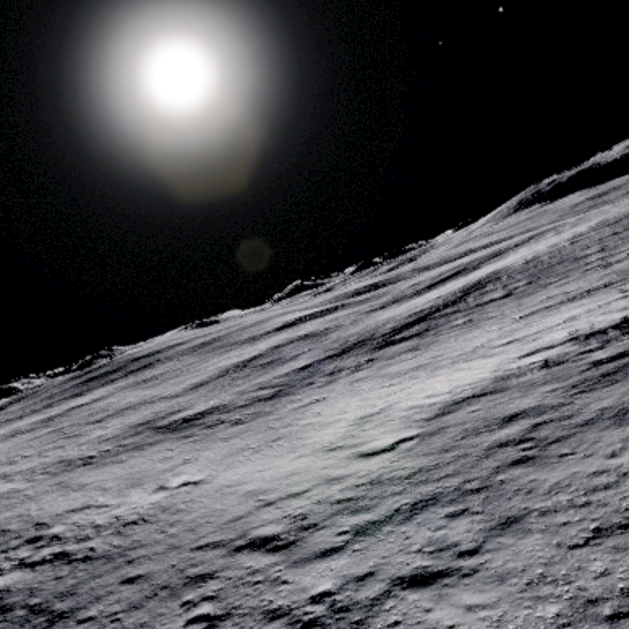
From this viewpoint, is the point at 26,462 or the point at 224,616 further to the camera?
the point at 26,462

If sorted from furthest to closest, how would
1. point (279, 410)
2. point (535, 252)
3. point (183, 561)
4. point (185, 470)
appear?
point (535, 252) → point (279, 410) → point (185, 470) → point (183, 561)

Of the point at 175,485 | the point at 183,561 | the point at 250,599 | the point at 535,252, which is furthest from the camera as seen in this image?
the point at 535,252

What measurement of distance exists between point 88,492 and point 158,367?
56.0m

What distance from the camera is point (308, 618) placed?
357 inches

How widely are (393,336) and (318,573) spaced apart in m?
24.7

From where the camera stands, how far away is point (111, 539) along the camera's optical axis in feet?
53.1

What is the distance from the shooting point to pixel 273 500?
48.7ft

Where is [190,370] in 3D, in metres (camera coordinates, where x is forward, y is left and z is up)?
(57.28, 14.06, -6.35)

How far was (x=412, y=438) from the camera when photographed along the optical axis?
15.7 m

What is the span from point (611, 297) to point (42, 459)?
3310 cm

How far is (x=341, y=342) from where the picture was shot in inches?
1551

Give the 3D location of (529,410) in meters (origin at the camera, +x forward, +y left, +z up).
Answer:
(14.62, -5.75, -2.63)

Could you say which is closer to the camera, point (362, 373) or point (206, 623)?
point (206, 623)

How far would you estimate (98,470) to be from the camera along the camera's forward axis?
995 inches

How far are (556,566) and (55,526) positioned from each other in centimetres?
1789

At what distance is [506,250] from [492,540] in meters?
50.2

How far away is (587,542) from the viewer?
8.51 metres

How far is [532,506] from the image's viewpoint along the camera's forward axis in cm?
1001

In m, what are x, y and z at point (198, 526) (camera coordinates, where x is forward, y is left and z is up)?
(14.91, 3.40, -6.14)

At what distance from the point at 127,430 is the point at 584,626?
30975 millimetres

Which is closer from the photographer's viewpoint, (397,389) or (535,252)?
(397,389)

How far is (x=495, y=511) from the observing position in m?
10.3
